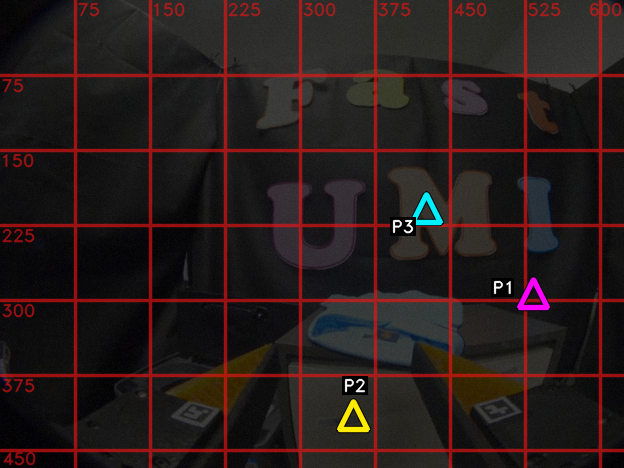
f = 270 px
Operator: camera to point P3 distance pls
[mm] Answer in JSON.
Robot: {"estimate_mm": 702}
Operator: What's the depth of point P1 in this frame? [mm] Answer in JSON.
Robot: {"estimate_mm": 577}
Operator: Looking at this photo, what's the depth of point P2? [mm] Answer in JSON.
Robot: {"estimate_mm": 260}
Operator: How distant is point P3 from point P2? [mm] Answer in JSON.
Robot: {"estimate_mm": 627}
